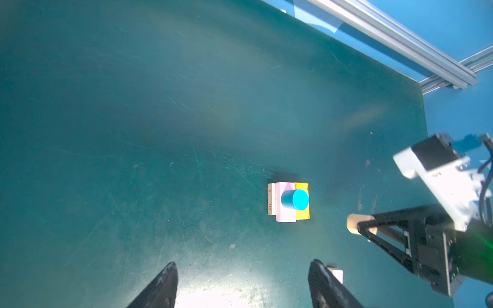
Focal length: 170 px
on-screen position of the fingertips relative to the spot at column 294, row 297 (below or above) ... Above.
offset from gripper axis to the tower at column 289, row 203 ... Right by 7.2 centimeters, then down by 7.6 centimeters.
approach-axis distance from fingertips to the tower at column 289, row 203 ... 14.8 centimeters.
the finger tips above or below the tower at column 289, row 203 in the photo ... Below.
